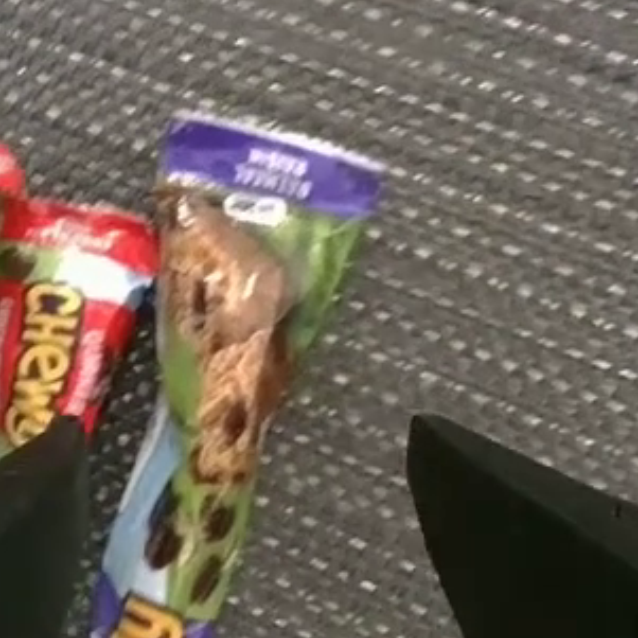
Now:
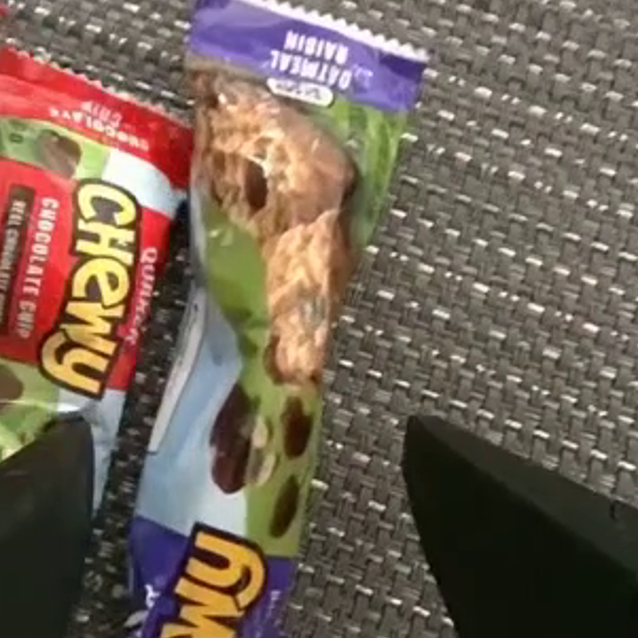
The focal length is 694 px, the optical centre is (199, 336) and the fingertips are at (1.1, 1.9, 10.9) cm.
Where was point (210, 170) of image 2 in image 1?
[167, 285]
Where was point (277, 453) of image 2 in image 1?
[196, 539]
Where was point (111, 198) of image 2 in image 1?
[60, 294]
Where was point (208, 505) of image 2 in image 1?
[141, 575]
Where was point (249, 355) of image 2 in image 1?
[181, 455]
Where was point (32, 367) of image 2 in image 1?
[0, 435]
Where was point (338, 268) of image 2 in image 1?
[268, 378]
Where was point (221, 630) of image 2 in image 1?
out of view
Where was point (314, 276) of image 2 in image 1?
[241, 390]
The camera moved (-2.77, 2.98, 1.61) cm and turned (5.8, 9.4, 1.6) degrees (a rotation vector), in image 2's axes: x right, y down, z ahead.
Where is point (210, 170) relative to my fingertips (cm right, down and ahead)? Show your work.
In image 1: (167, 285)
Lens distortion: small
Corrected for the turn = (167, 285) rotated by (-5.8, -9.4, -1.6) degrees = (51, 358)
Shift in y = 358 - 170 = 188 px
Pixels from centre = 358 - 336 = 22 px
Depth = (focal length × move down - pixels from centre × move ahead) / shift = (694 × 2.98 - 22 × 1.61) / 188 = (2068.12 - 35.42) / 188 = 2032.7 / 188 = 10.8 cm
Right of the camera = (x - centre x) × depth / focal length = (210 - 199) × 10.8 / 694 = 0.2 cm
Down from the camera = (y - centre y) × depth / focal length = (170 - 336) × 10.8 / 694 = -2.6 cm
Offset = (right, down, depth) - fingertips = (0.2, -2.6, 10.8) - (1.1, 1.9, 10.9) = (-0.9, -4.5, -0.1) cm
Is that point where the fingertips would close? no
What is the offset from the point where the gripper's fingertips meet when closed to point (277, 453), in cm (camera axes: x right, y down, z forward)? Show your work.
In image 1: (196, 539)
Lens distortion: small
Corrected for the turn = (196, 539) rotated by (-5.8, -9.4, -1.6) degrees = (86, 623)
Shift in x = 86 - 277 = -191 px
Pixels from centre = 86 - 199 = -113 px
Depth = (focal length × move right - pixels from centre × move ahead) / shift = (694 × (-2.77) - (-113) × 1.61) / (-191) = (-1922.38 - (-181.93)) / (-191) = -1740.45 / (-191) = 9.1 cm
Right of the camera = (x - centre x) × depth / focal length = (277 - 199) × 9.1 / 694 = 1.0 cm
Down from the camera = (y - centre y) × depth / focal length = (453 - 336) × 9.1 / 694 = 1.5 cm
Offset = (right, down, depth) - fingertips = (1.0, 1.5, 9.1) - (1.1, 1.9, 10.9) = (-0.1, -0.4, -1.8) cm
Is that point where the fingertips would close? yes
